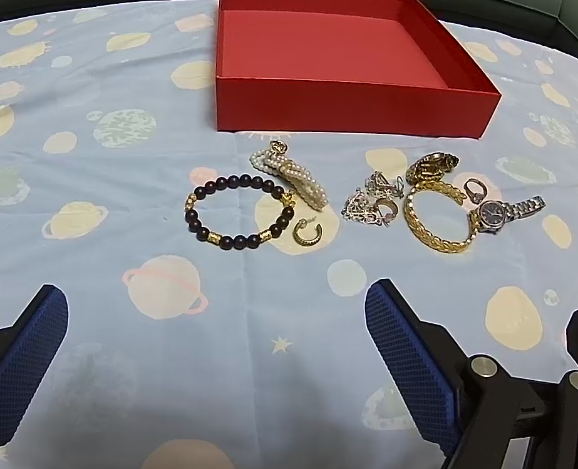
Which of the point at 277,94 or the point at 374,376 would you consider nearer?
the point at 374,376

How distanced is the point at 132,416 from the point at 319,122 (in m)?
0.24

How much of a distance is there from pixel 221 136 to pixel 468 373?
25.0 cm

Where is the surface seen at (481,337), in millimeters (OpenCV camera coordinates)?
(120, 65, 213)

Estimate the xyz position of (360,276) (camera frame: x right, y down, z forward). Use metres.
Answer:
(0.043, 0.026, 0.230)

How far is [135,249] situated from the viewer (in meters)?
0.22

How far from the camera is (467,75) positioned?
0.32 meters

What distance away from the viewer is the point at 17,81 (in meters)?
0.30

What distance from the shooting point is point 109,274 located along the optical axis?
0.21 meters

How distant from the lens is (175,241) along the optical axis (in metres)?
0.23

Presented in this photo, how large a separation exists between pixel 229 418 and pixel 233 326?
1.98 inches

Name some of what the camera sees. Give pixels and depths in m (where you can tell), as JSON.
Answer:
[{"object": "small gold hoop", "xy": [307, 233]}, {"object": "silver watch", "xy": [503, 211], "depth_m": 0.263}, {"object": "gold chain bangle", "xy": [440, 222]}, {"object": "light blue planet-print cloth", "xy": [30, 213], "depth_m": 0.222}, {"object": "empty red box", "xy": [349, 113], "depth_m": 0.283}, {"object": "dark bead bracelet", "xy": [240, 211]}]

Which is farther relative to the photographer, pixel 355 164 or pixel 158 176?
pixel 355 164

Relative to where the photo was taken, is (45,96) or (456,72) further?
(456,72)

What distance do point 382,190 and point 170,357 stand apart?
0.18m

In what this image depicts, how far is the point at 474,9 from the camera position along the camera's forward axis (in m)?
0.90

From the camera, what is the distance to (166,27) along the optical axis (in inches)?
15.00

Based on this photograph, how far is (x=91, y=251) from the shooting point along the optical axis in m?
0.21
